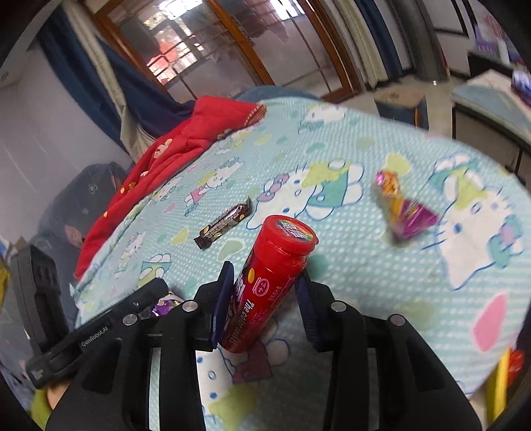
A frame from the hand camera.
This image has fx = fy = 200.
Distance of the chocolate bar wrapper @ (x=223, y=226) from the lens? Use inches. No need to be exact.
That's 9 inches.
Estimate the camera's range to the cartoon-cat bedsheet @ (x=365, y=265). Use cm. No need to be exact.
13 centimeters.
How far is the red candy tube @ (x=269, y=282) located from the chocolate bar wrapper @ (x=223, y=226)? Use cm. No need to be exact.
Roughly 14 centimeters in a straight line.
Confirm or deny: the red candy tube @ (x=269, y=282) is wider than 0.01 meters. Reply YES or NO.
YES
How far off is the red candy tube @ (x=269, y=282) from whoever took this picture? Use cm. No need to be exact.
It's about 10 centimeters away.
